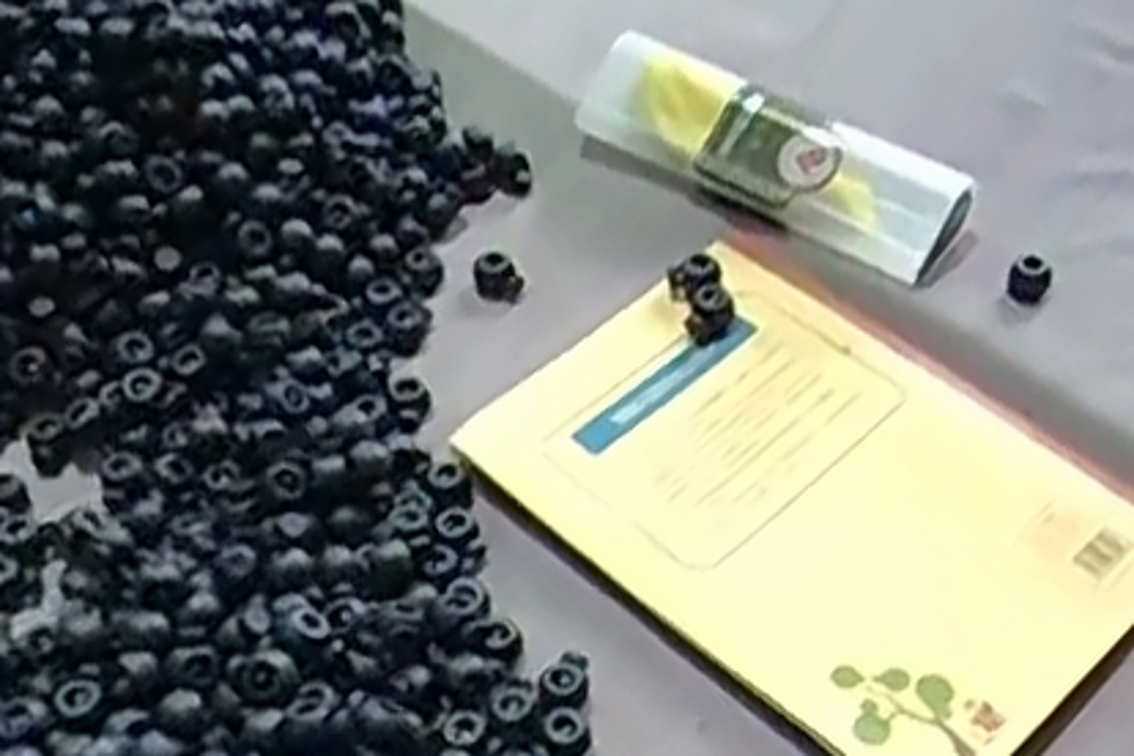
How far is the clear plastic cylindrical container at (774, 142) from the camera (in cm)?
57.7
